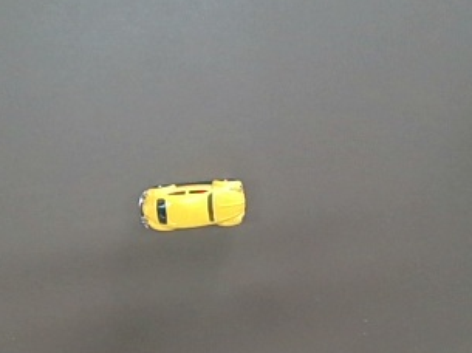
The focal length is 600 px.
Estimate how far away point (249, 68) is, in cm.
60.7
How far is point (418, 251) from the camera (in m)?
0.66
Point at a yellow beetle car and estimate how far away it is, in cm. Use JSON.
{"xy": [212, 202], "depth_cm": 60.5}
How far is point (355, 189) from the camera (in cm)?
63.8
